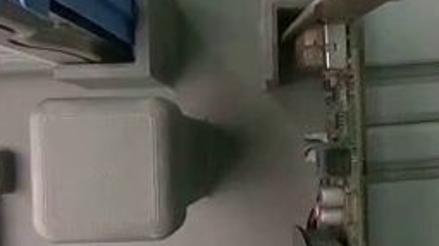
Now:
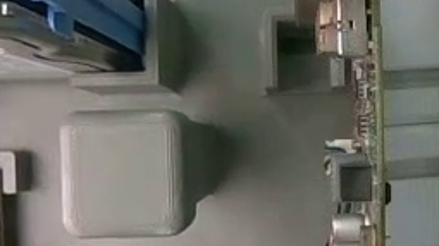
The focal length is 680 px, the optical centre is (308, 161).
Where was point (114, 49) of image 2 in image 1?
[101, 37]
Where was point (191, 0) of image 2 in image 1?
out of view
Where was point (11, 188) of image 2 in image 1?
out of view
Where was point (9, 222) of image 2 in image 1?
out of view
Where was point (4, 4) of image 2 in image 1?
out of view
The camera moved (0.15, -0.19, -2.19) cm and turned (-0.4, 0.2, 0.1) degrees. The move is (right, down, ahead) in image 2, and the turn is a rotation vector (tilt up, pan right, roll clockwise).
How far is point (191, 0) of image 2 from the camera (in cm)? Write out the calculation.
Match in image 1: out of view, so can't triangulate
Depth by eye ≈ 29.2 cm
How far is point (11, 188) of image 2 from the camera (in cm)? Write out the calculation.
Match in image 1: out of view, so can't triangulate
Depth by eye ≈ 28.1 cm
